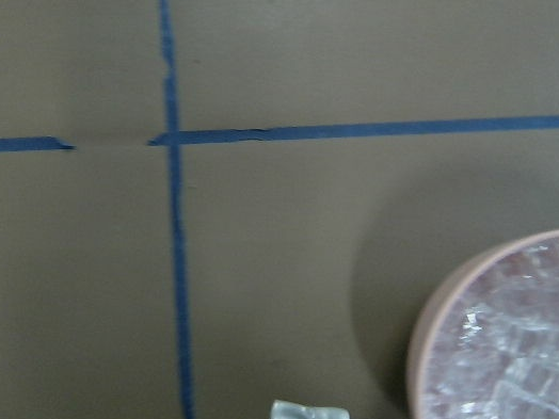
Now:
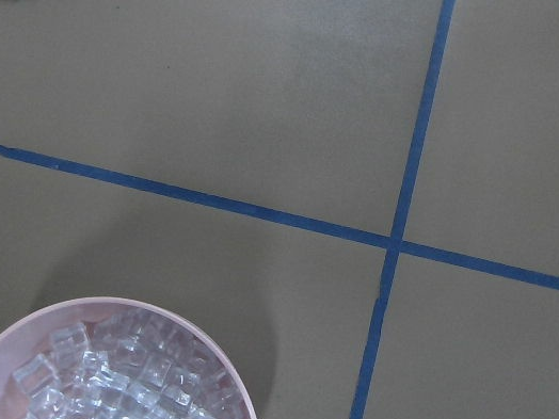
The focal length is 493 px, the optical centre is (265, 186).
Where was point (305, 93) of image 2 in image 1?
out of view
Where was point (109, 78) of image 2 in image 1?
[347, 22]
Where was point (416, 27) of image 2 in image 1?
out of view
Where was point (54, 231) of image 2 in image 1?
[346, 203]
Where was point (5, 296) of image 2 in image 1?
[318, 288]
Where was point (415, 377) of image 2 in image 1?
out of view
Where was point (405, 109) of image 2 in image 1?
out of view
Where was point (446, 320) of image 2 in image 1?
out of view
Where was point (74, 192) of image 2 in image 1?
[352, 156]
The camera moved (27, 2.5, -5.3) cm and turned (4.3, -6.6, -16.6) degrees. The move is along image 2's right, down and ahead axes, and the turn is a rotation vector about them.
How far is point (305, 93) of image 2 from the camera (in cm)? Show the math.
Match in image 1: out of view, so can't triangulate
Depth by eye ≈ 41.8 cm
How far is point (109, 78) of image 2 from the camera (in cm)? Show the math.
Match in image 1: (347, 22)
Lens distortion: small
Corrected for the turn = (347, 22) rotated by (-4.3, 6.6, 16.6) degrees = (443, 96)
Shift in x = 443 - 109 = 334 px
Pixels from centre = 443 - 265 = 178 px
Depth = (focal length × move right - pixels from centre × move ahead) / shift = (493 × 27 - 178 × (-5.3)) / 334 = (13311 - (-943.4)) / 334 = 14254.4 / 334 = 42.7 cm
